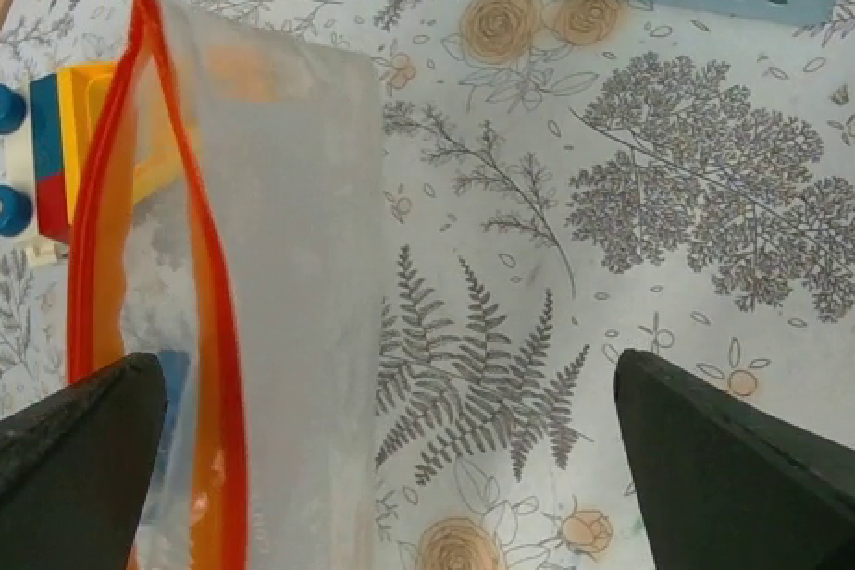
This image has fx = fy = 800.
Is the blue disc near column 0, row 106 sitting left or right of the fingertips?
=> left
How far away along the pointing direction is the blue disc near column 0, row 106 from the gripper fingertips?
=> 27.3 centimetres
